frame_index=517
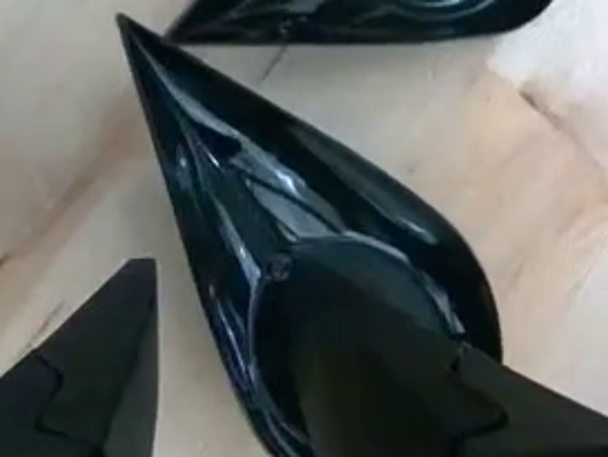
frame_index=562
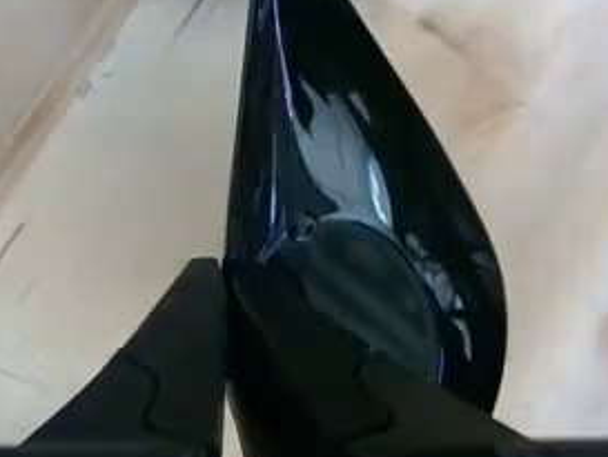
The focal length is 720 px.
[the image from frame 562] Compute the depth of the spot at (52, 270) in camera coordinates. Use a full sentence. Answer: Seen from the camera, the spot at (52, 270) lies at a depth of 0.155 metres.
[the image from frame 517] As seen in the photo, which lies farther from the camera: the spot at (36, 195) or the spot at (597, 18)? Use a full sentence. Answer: Depth comparison of the spot at (36, 195) and the spot at (597, 18): the farther is the spot at (597, 18).
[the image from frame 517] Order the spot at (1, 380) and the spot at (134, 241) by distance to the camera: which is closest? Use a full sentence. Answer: Comparing the spot at (1, 380) and the spot at (134, 241), the smaller distance from the camera belongs to the spot at (1, 380).
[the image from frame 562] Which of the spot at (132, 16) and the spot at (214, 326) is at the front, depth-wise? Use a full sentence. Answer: Comparing how far the spot at (132, 16) and the spot at (214, 326) are from the camera, the nearer is the spot at (214, 326).
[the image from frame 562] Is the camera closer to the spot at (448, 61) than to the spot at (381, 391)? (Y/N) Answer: N
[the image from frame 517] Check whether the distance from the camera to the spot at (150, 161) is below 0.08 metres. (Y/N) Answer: N
